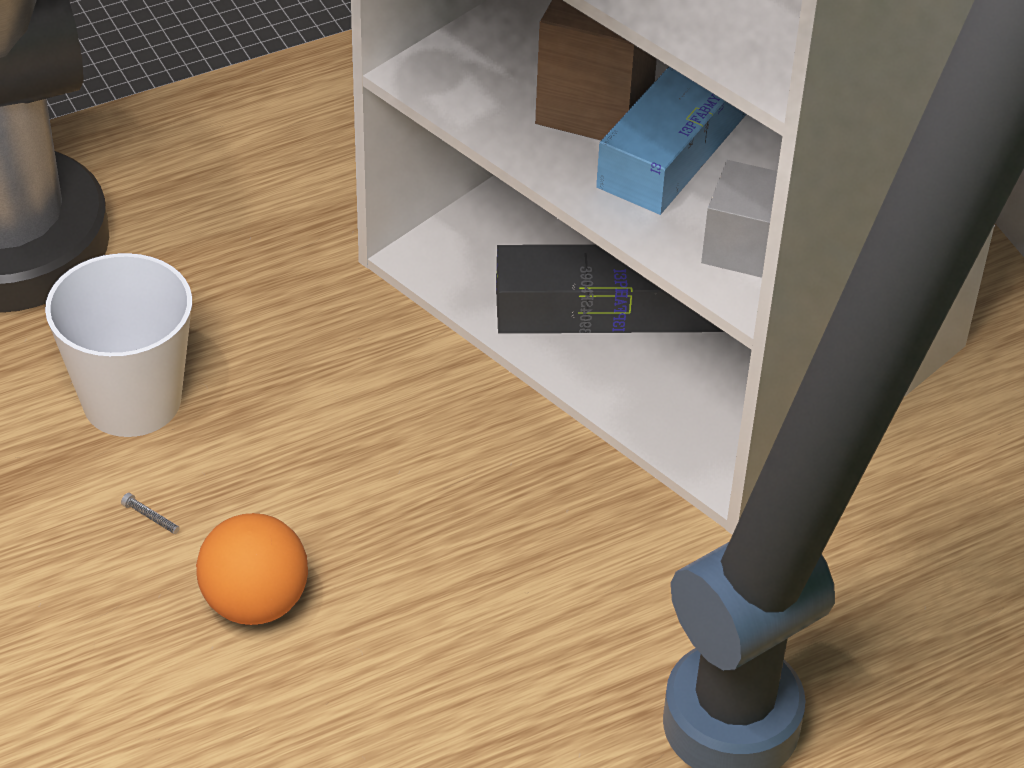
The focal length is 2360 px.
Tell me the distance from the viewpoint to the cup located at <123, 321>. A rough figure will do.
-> 5 ft
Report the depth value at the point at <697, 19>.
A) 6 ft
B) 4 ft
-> B
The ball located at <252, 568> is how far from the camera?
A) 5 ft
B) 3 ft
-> A
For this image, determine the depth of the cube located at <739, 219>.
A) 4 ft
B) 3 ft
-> A
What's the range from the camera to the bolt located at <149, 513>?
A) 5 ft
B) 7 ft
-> A
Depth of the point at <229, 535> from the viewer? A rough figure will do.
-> 5 ft
